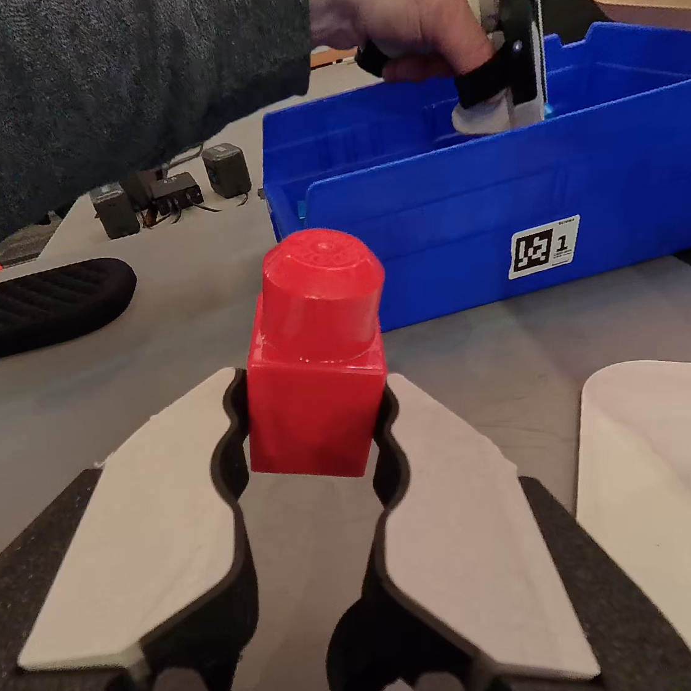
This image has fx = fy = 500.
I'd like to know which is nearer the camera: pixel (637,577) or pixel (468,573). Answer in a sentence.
It's pixel (468,573).
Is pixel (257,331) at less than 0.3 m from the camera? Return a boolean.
true
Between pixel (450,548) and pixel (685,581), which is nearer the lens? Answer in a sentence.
Pixel (450,548) sits closer.
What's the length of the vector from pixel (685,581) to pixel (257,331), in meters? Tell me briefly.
Estimated: 0.166 m.
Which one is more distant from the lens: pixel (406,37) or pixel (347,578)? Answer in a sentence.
Pixel (406,37) is the more distant one.
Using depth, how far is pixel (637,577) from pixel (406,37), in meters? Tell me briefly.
Straight line: 0.343 m.
